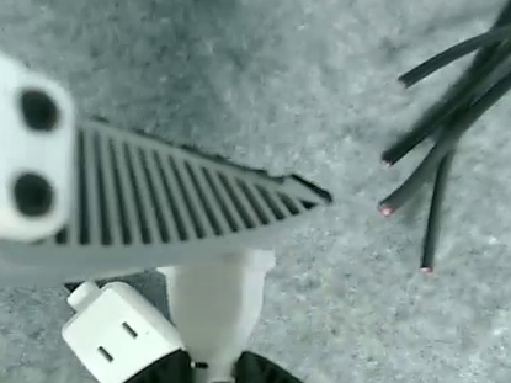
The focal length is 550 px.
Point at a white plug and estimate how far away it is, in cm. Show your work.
Location: (117, 334)
Endpoints: (79, 359), (148, 301)
Span in pixels = sqrt((148 - 79)**2 + (359 - 301)**2) = 90 px
Actual span ~ 3.2 cm
Depth = focal length * actual span / span in pixels = 550 * 3.2 / 90 = 19.6 cm
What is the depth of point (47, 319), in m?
0.21
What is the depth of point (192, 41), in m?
0.21
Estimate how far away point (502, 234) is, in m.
0.22
